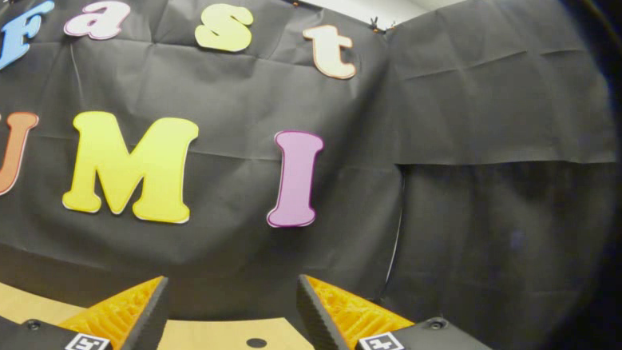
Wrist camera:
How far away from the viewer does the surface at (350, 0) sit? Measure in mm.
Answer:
1053 mm.
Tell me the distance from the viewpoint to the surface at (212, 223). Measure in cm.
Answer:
61.2 cm.
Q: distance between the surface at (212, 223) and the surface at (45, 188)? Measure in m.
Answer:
0.481 m.
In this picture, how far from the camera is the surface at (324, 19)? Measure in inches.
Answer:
36.4 in.
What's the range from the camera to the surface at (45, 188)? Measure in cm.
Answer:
38.0 cm.
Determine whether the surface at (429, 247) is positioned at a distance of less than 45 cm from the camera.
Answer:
No.
